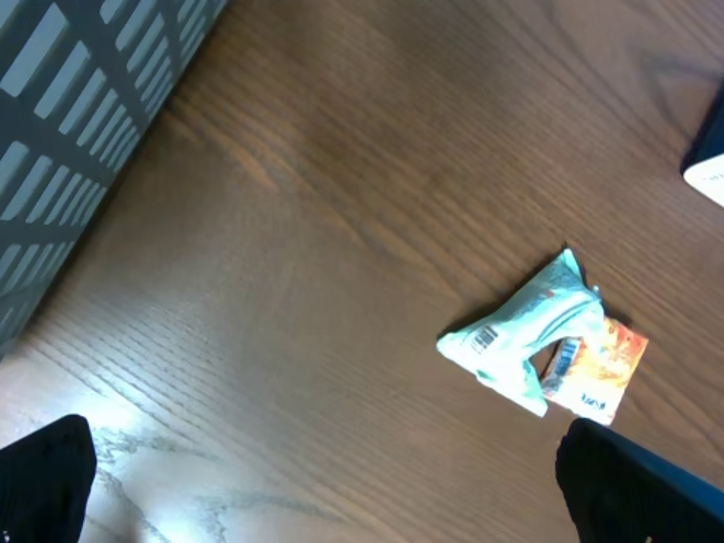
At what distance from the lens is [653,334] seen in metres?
0.421

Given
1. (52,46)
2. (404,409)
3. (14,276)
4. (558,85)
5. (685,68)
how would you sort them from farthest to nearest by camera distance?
(685,68) → (558,85) → (404,409) → (14,276) → (52,46)

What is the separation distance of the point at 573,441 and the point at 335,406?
0.278m

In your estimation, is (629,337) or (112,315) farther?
(629,337)

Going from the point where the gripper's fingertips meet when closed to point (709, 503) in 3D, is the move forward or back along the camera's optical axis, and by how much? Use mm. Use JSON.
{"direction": "back", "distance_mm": 29}

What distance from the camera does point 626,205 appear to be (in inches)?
16.27

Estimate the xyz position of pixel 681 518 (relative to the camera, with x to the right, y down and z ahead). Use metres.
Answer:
(0.042, 0.033, 0.068)

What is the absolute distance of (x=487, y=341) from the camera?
0.351 metres

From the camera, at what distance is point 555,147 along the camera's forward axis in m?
0.398

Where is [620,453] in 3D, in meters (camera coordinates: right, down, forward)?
(0.041, 0.029, 0.081)

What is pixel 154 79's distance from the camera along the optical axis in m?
0.238

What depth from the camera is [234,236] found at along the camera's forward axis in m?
0.339

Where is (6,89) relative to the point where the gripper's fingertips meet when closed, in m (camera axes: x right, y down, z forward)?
(-0.087, -0.083, 0.029)

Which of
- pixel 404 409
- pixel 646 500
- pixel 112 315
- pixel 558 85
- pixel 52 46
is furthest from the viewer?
pixel 558 85

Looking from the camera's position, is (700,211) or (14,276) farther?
(700,211)

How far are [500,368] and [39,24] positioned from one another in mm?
321

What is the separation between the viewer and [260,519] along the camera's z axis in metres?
0.346

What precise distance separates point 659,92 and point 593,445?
42.7 cm

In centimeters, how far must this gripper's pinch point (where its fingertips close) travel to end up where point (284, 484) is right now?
28.6

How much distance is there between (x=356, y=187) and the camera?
0.360m

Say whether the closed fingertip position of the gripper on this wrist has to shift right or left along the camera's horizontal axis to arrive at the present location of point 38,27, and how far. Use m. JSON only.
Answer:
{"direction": "left", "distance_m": 0.076}

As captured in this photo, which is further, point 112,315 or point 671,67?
point 671,67

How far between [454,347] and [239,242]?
0.173 m

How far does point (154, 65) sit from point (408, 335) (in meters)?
0.245

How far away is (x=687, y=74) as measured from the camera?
42.5cm

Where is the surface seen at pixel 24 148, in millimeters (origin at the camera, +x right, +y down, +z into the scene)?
(-110, -40, 151)

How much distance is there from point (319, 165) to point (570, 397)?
25.1cm
